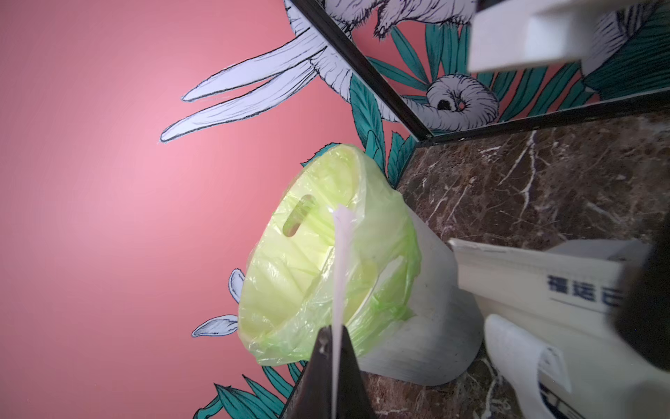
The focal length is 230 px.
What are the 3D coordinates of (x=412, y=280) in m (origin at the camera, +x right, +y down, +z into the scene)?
(0.083, 0.072, 0.234)

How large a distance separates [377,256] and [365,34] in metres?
0.545

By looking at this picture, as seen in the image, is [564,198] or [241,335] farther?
[564,198]

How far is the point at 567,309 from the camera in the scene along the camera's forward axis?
8.8 centimetres

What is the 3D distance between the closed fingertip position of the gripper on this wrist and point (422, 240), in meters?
0.227

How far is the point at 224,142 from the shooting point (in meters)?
0.543

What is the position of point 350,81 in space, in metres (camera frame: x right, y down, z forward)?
(0.060, -0.317, 0.651)

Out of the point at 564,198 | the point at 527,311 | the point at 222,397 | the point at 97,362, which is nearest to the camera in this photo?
the point at 527,311

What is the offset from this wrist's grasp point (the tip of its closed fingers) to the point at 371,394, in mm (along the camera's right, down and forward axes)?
(80, 282, 342)

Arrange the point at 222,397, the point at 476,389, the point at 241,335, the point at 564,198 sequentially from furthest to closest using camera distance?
the point at 222,397 → the point at 564,198 → the point at 476,389 → the point at 241,335

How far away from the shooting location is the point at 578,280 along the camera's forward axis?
87 mm

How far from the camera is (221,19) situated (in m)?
0.520

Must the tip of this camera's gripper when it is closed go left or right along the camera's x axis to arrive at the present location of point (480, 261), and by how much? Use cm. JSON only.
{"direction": "right", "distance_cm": 7.8}

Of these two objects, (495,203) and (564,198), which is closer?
(564,198)

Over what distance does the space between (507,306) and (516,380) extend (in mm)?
28

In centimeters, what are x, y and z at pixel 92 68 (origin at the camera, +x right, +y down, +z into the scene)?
(-44.9, -24.0, 44.6)

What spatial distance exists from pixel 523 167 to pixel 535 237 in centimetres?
13.4

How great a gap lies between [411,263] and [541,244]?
10.00 inches

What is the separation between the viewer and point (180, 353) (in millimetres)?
524

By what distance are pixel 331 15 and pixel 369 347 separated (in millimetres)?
659

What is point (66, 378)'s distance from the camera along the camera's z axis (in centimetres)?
44.6

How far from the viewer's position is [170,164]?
1.651ft

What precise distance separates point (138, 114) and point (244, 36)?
0.911 feet

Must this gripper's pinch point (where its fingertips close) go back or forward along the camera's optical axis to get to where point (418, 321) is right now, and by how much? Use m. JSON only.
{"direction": "forward", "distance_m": 0.172}

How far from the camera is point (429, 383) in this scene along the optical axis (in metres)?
0.346

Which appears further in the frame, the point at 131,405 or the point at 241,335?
the point at 131,405

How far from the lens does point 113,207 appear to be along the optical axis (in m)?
0.468
